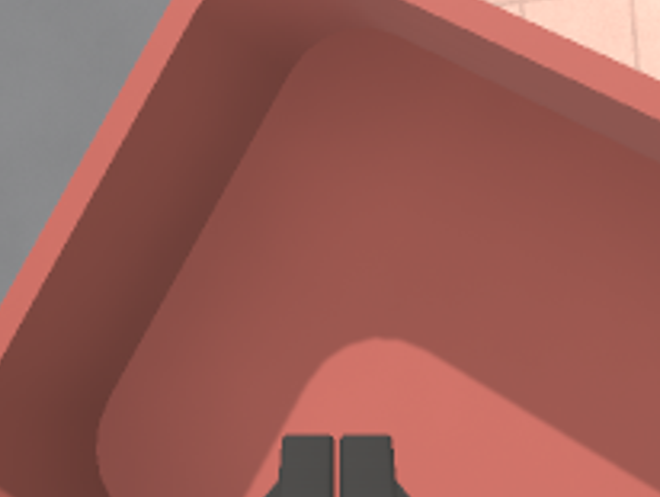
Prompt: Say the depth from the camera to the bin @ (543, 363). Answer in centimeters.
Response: 26.7 cm from the camera.

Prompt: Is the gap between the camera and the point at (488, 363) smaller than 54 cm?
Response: Yes

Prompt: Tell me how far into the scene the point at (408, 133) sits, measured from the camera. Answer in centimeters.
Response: Depth: 28.5 cm.

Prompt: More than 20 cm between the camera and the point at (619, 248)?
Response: Yes

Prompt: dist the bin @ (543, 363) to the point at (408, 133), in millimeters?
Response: 62 mm

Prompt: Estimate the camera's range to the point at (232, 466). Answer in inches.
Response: Around 11.4 in.

